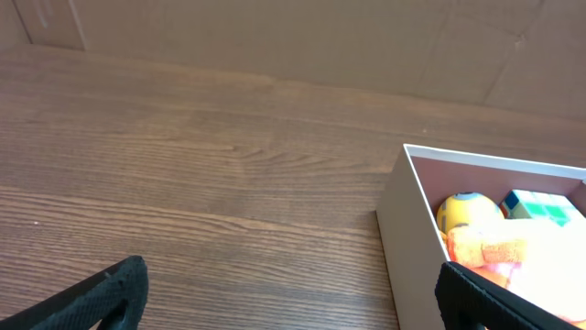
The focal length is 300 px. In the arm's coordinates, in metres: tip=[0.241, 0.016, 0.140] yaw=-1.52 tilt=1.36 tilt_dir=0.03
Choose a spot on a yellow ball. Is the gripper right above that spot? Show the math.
Yellow ball: at (469, 207)
Where the gripper would land: below the picture
Error right in the picture: about 0.182 m
Error up in the picture: about 0.144 m
Picture right, in the arm's axes = (cos(yaw), sin(yaw)) = (cos(-1.52), sin(-1.52)) = (0.051, -0.999)
Picture up, in the arm's axes = (-sin(yaw), cos(yaw)) = (0.999, 0.051)
Move = error right * picture right + error up * picture up = 0.182 * (0.051, -0.999) + 0.144 * (0.999, 0.051) = (0.153, -0.174) m
Target = tip + move = (0.241, 0.016) + (0.153, -0.174) = (0.394, -0.158) m
Distance to move = sqrt(0.153^2 + (-0.174)^2) = 0.232 m
Lined up (within 0.02 m)? 0.232 >= 0.02, so no
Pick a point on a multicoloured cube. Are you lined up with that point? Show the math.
Multicoloured cube: at (526, 204)
Where the gripper would land: below the picture
Error right in the picture: about 0.242 m
Error up in the picture: about 0.151 m
Picture right, in the arm's axes = (cos(yaw), sin(yaw)) = (cos(-1.52), sin(-1.52)) = (0.051, -0.999)
Picture up, in the arm's axes = (-sin(yaw), cos(yaw)) = (0.999, 0.051)
Move = error right * picture right + error up * picture up = 0.242 * (0.051, -0.999) + 0.151 * (0.999, 0.051) = (0.163, -0.234) m
Target = tip + move = (0.241, 0.016) + (0.163, -0.234) = (0.404, -0.218) m
Distance to move = sqrt(0.163^2 + (-0.234)^2) = 0.285 m
Lined up (within 0.02 m)? 0.285 >= 0.02, so no
